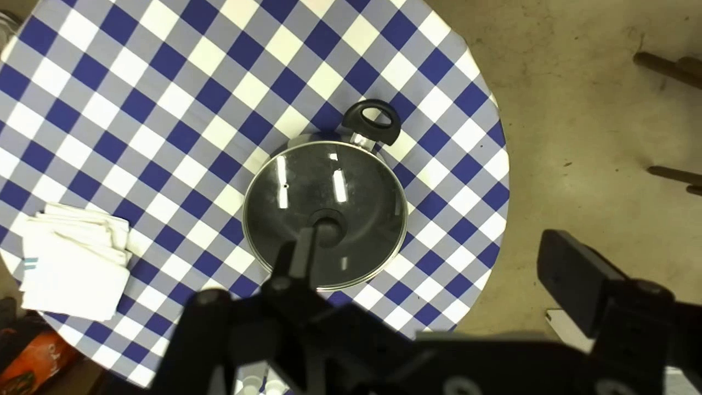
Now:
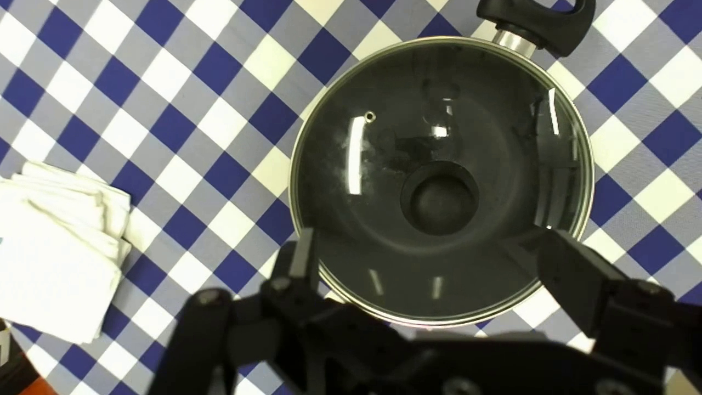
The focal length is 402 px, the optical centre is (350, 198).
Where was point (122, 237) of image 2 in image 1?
[125, 249]
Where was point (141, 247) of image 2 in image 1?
[139, 253]
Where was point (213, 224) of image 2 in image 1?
[189, 235]
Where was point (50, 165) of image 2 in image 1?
[65, 205]
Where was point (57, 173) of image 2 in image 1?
[71, 210]
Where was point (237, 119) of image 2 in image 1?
[200, 168]
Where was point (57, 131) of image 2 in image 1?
[67, 181]
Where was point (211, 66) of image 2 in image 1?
[178, 135]
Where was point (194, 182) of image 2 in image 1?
[174, 209]
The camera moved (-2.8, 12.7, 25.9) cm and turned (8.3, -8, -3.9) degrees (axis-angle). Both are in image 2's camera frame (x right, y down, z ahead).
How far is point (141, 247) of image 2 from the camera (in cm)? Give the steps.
Match in image 1: (139, 253)
Lens distortion: small
Corrected for the turn = (139, 253) rotated by (-8.3, 8, 3.9) degrees = (197, 296)
Disparity in x = 197 - 141 = 56 px
Pixels from centre = 197 - 350 = -153 px
Depth = (focal length * move right - pixels from centre * move ahead) / disparity = (402 * (-2.8) - (-153) * 25.9) / 56 = (-1125.6 - (-3962.7)) / 56 = 2837.1 / 56 = 50.7 cm
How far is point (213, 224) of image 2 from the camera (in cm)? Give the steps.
Match in image 1: (189, 235)
Lens distortion: small
Corrected for the turn = (189, 235) rotated by (-8.3, 8, 3.9) degrees = (244, 283)
Disparity in y = 283 - 224 = 59 px
Pixels from centre = 283 - 198 = 85 px
Depth = (focal length * move down - pixels from centre * move ahead) / disparity = (402 * 12.7 - 85 * 25.9) / 59 = (5105.4 - 2201.5) / 59 = 2903.9 / 59 = 49.2 cm
